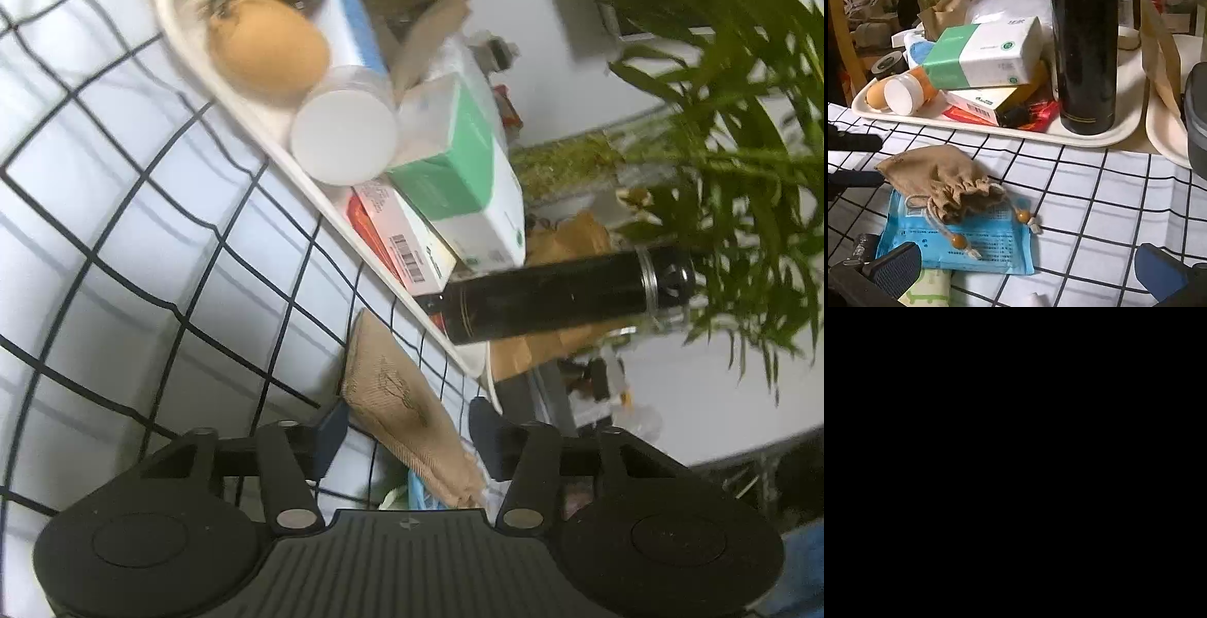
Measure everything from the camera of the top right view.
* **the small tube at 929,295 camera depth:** 0.231 meters
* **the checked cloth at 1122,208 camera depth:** 0.284 meters
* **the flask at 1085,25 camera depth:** 0.275 meters
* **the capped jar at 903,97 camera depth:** 0.405 meters
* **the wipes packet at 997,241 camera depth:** 0.265 meters
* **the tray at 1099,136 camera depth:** 0.345 meters
